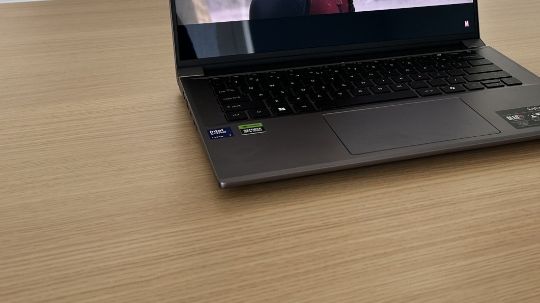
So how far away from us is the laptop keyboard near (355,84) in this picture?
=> The depth is 74.9 cm.
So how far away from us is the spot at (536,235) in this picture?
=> The depth is 58.3 cm.
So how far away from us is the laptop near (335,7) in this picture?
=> The depth is 79.0 cm.
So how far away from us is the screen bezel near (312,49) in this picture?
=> The depth is 78.4 cm.
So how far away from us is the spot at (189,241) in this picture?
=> The depth is 56.3 cm.
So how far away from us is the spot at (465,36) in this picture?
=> The depth is 84.8 cm.
